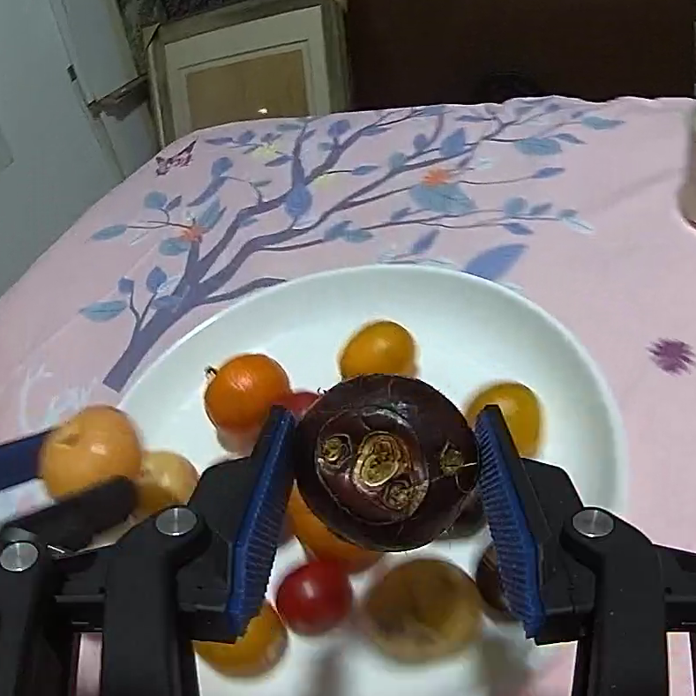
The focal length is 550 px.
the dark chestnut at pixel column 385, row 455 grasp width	0.039 meters
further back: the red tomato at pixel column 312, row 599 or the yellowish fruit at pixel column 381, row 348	The yellowish fruit
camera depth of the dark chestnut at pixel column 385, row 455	0.108 meters
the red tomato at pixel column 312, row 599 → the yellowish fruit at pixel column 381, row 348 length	0.125 meters
